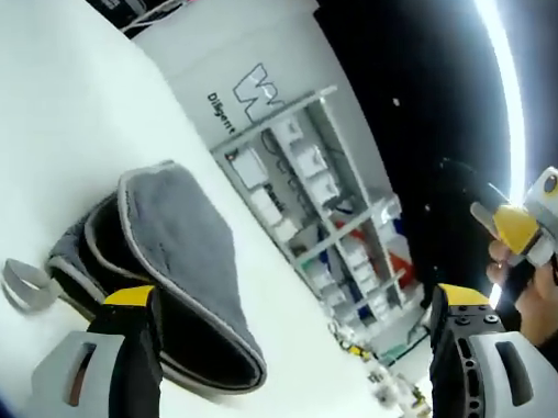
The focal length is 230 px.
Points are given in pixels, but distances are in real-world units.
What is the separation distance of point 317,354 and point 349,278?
340.1cm

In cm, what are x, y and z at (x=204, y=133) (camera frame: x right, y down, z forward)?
(-86.6, -85.4, 249.3)

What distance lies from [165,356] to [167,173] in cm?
21.7

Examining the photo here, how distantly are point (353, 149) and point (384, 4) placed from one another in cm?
199.4

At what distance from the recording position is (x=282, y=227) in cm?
283.6

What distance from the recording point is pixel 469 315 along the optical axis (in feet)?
0.213

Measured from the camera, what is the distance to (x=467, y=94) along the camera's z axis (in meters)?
1.520

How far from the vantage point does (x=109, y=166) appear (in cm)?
19.1

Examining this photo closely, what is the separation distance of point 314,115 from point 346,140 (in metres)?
0.740

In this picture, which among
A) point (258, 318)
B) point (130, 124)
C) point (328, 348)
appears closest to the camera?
point (130, 124)

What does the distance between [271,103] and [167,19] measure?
1710 mm

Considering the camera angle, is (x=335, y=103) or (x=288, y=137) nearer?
(x=288, y=137)

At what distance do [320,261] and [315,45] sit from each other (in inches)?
116.80

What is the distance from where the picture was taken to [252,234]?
822 millimetres

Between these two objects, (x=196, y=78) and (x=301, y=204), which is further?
(x=301, y=204)

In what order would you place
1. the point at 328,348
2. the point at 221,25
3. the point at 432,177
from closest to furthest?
the point at 328,348, the point at 221,25, the point at 432,177

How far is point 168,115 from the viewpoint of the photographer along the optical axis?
1.877ft

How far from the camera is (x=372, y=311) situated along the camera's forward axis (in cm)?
369.6

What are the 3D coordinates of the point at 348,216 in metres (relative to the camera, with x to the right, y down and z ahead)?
(1.017, 0.122, 3.313)

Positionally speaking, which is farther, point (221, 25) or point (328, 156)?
point (328, 156)

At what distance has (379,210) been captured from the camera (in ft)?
9.194

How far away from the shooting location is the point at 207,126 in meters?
2.471

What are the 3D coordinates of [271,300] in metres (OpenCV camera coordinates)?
(-0.018, 0.207, 0.501)
